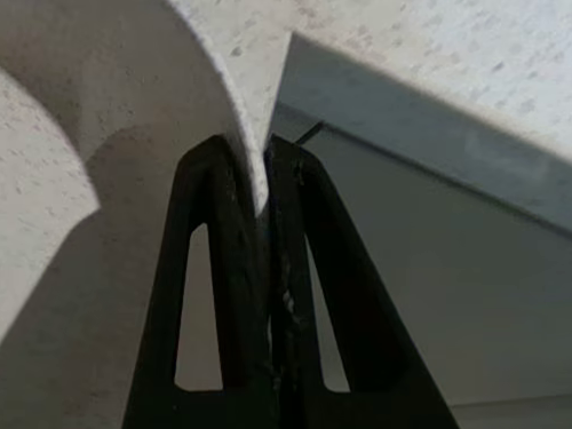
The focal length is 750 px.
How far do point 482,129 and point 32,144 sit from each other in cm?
13.6

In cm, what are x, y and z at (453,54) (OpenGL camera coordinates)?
(4.9, 4.8, -22.6)

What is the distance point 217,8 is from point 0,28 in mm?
65

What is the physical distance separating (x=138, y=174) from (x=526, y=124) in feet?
0.424

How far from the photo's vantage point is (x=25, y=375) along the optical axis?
155 mm

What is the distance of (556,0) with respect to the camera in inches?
9.77

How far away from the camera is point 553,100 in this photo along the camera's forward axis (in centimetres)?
23.8

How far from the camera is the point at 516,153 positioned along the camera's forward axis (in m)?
0.239

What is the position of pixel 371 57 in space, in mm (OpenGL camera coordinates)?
(23, 45, -213)

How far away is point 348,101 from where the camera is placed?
232 millimetres

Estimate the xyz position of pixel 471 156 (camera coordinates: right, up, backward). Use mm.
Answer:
(59, 19, -247)

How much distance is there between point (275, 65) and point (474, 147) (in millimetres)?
77

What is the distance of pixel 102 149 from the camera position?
0.159 meters

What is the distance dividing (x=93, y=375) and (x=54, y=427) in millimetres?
13

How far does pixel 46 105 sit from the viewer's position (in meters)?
0.161

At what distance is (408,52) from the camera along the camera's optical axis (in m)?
0.219

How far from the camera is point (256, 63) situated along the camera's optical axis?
0.198 meters

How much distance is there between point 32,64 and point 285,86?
0.094m
